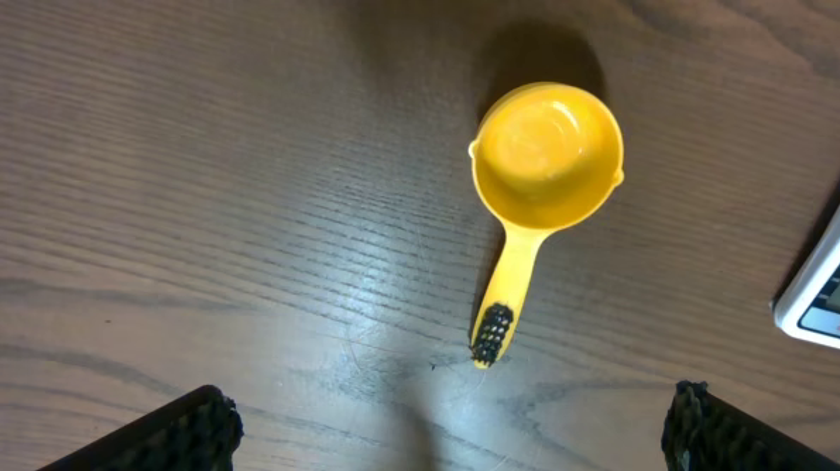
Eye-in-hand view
find the forward offset of the scale at pixel [839, 308] from the fingertips along the approach axis
=> 13.5 cm
The bright yellow scoop at pixel [547, 147] — how far ahead of the fingertips along the approach axis?
=> 15.1 cm
Distance and direction, both horizontal and vertical, from the gripper's aim to the bright yellow scoop at pixel [547, 147]?
=> 4.4 cm to the right and 2.2 cm up
Is it a move to the right to line the TCP up with the scale at pixel [839, 308]?
=> Yes
